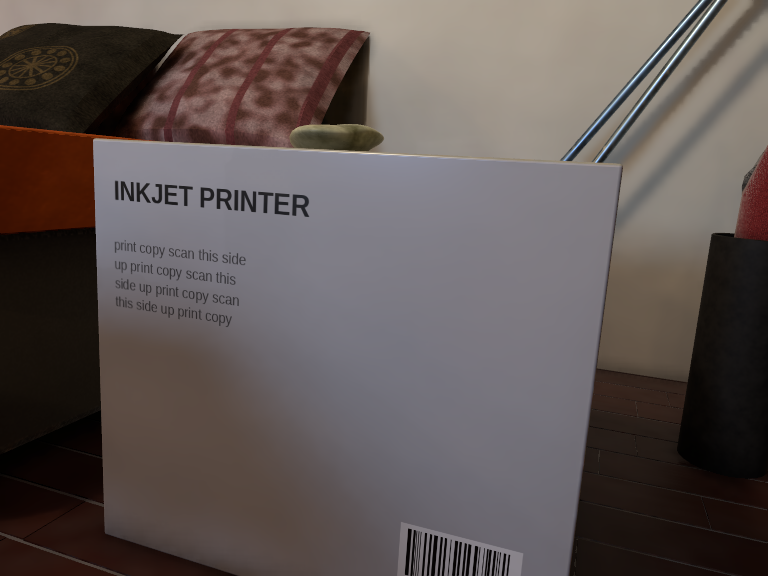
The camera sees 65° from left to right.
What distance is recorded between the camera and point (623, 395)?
125.0cm

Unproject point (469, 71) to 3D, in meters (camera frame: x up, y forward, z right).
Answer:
(0.511, 1.418, 0.202)

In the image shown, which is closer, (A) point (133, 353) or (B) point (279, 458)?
(B) point (279, 458)

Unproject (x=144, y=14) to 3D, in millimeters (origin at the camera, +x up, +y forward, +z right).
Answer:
(771, 1695, -675)

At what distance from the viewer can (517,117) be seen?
4.585 feet

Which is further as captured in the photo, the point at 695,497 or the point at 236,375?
the point at 695,497

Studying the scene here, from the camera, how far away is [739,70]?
4.054 ft

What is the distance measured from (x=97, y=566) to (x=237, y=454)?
20.2 cm

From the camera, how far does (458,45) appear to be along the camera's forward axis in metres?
1.42

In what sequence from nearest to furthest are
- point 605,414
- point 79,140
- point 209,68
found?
point 79,140 < point 605,414 < point 209,68

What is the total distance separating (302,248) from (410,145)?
1.01 m

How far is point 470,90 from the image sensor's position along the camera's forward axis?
1424mm

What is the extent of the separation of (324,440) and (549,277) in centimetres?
25.8

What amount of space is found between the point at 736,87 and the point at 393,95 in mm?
749

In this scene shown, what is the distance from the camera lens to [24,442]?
2.661 ft

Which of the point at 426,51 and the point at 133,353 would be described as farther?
the point at 426,51

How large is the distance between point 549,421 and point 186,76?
125.5cm

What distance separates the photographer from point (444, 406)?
0.52m

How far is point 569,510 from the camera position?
1.628 feet

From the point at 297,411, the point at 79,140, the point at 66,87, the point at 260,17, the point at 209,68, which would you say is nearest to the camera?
the point at 297,411

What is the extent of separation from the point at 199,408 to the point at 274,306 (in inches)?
5.65

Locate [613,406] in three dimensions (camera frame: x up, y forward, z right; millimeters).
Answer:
(-233, 1183, 452)

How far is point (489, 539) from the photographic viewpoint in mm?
525
